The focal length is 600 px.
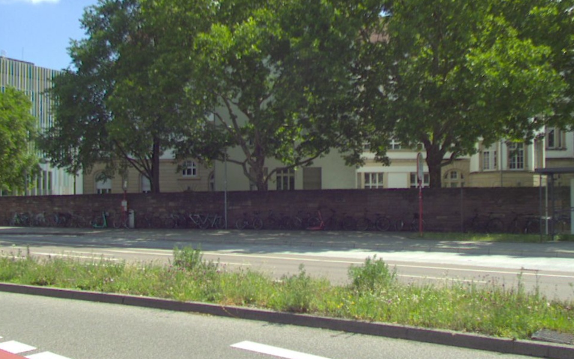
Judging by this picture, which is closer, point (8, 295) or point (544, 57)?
point (8, 295)

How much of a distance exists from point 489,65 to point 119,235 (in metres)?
20.5

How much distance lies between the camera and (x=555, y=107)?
2716 cm

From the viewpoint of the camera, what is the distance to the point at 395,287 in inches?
328

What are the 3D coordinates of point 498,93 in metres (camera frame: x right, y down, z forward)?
(8.28, -3.27, 24.24)

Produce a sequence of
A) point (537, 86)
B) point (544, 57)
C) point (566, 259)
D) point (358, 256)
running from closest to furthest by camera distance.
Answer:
point (566, 259)
point (358, 256)
point (537, 86)
point (544, 57)

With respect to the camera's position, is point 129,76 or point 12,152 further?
point 12,152

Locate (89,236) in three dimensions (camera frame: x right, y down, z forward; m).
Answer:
(-11.28, 3.14, 33.34)

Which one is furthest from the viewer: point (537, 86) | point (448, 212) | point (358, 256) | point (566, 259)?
point (448, 212)

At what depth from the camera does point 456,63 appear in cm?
3086

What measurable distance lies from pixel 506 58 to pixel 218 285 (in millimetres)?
18897

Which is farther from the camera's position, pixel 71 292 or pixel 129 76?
pixel 129 76

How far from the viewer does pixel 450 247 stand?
68.4 feet

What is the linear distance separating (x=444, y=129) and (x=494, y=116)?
25.5 ft

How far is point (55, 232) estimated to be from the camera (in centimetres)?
3834

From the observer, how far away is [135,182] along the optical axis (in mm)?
58508

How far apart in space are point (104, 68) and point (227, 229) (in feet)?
37.9

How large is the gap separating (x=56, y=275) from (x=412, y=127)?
61.4ft

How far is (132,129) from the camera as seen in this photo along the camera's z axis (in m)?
30.2

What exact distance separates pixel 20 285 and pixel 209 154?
2695 centimetres

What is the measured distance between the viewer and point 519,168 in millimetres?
56701

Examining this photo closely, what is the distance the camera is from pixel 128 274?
10.2 m

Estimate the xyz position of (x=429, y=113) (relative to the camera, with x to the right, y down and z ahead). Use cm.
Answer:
(612, -277, 2647)
